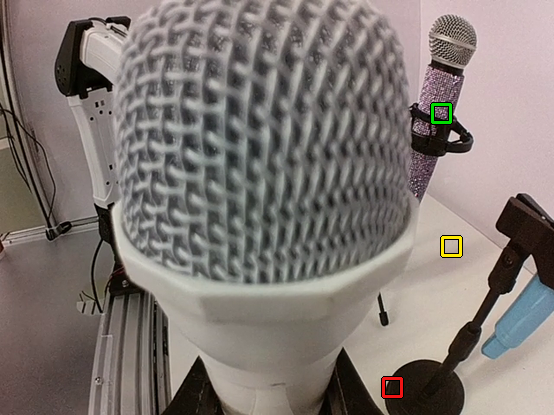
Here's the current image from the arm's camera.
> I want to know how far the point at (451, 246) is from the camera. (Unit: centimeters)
56.4
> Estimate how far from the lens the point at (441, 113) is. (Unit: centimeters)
25.9
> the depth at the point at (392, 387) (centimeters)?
31.0
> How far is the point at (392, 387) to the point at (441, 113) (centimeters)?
32.9
